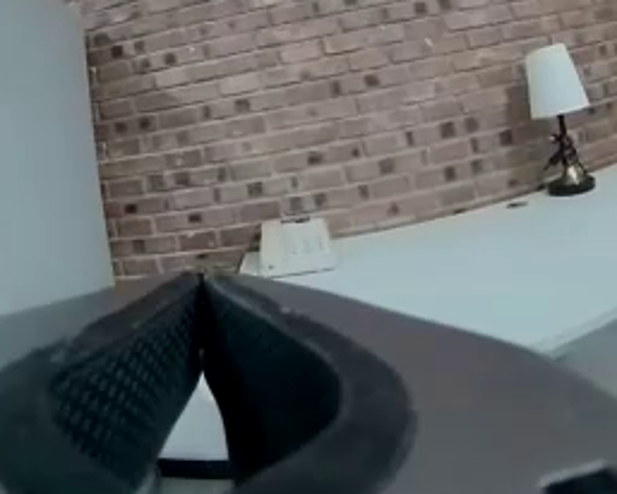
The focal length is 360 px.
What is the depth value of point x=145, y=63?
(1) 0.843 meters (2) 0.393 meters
1
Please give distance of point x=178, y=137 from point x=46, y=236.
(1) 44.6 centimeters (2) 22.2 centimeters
1
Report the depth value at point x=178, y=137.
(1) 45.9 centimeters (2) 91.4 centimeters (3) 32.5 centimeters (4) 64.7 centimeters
2
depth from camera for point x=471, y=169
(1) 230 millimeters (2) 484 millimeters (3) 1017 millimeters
3
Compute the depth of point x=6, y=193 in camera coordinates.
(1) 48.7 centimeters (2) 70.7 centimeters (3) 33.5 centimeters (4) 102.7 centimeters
1
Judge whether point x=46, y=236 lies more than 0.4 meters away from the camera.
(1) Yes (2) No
1
